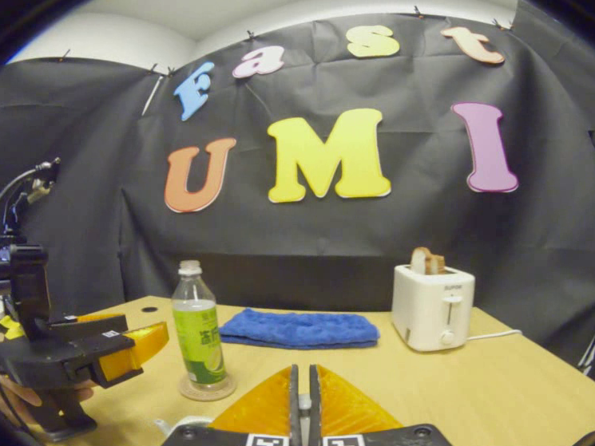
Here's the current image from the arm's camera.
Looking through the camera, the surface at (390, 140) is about 62.5 cm away.
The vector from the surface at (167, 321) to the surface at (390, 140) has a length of 80.9 cm.
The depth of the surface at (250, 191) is 76.2 cm.
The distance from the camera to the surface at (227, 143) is 83.5 cm.
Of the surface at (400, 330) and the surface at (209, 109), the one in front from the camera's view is the surface at (400, 330).
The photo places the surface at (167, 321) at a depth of 58.2 cm.
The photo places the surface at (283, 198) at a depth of 72.1 cm.
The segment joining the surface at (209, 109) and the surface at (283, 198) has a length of 58.3 cm.
